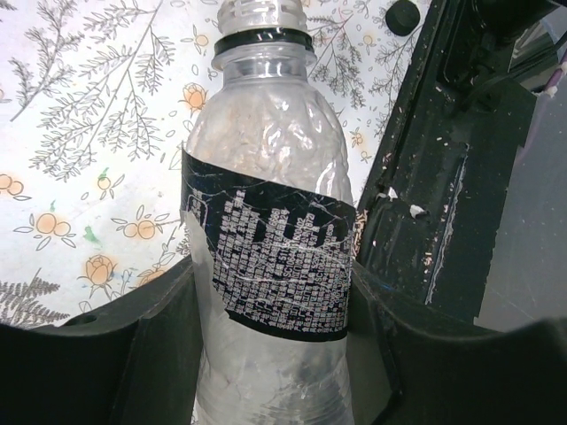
depth check: the spot at [184, 70] beyond the spot at [499, 226]?
A: Yes B: No
Answer:
B
I want to know how far the spot at [236, 100] is from the spot at [122, 53].
A: 20 cm B: 9 cm C: 14 cm D: 30 cm
Answer:
A
Based on this photo, what's the distance between the spot at [184, 70] and the spot at [72, 312]?
A: 6 cm B: 4 cm C: 11 cm D: 18 cm
Answer:
D
If you measured from the camera, would the spot at [236, 100] or the spot at [481, 331] be closer?
A: the spot at [481, 331] B: the spot at [236, 100]
Answer:
A
Quick one: depth of the spot at [72, 312]?
A: 22 cm B: 10 cm
Answer:
A
How far is the spot at [122, 53] from where the picture was taken?
A: 53 cm B: 25 cm C: 112 cm D: 12 cm
Answer:
B
the depth at the spot at [561, 281]?
A: 34 cm B: 23 cm C: 72 cm D: 49 cm
Answer:
A
